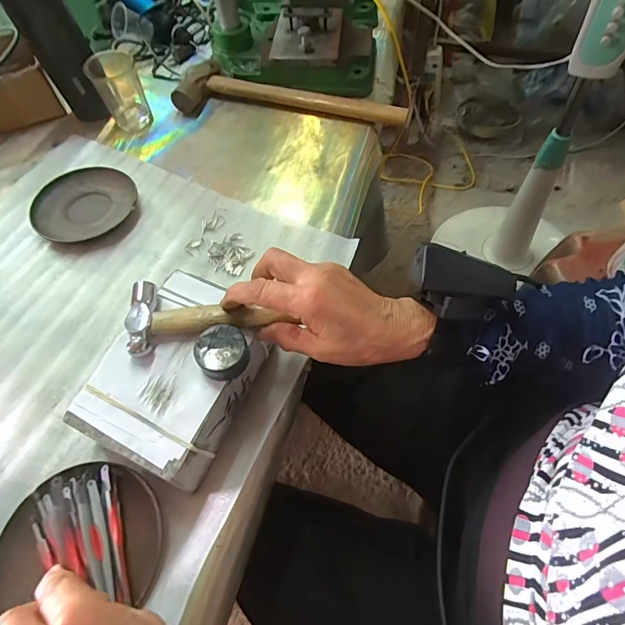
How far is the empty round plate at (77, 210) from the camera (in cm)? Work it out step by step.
Opposite edges: (33, 229), (133, 180)
True size: about 12.8 cm
Size in pixels = sqrt((133 - 33)^2 + (229 - 180)^2) = 111 px
Focal length: about 410 px
Depth = focal length * true size / size in pixels = 410 * 12.8 / 111 = 47.3 cm
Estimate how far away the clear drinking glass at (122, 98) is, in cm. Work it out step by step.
Opposite edges: (96, 52), (145, 132)
True size: about 12.6 cm
Size in pixels = sqrt((145 - 96)^2 + (132 - 52)^2) = 94 px
Depth = focal length * true size / size in pixels = 410 * 12.6 / 94 = 55.0 cm
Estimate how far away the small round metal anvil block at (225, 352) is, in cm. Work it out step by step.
Opposite edges: (221, 324), (221, 381)
True size: about 4.3 cm
Size in pixels = 381 - 324 = 57 px
Depth = focal length * true size / size in pixels = 410 * 4.3 / 57 = 30.9 cm
